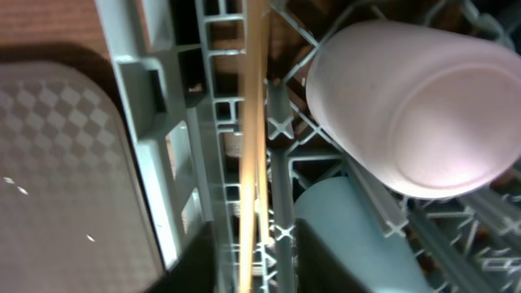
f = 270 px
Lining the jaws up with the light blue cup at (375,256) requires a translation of 5.9 cm right and 3.5 cm down.
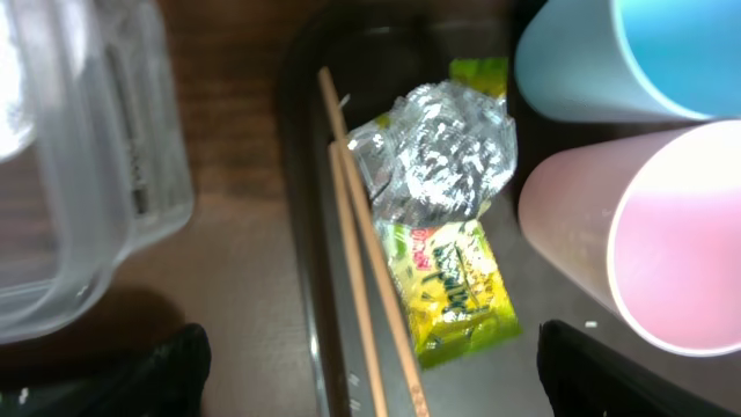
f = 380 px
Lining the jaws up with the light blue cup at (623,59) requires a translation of 7.5 cm right and 6.3 cm up.
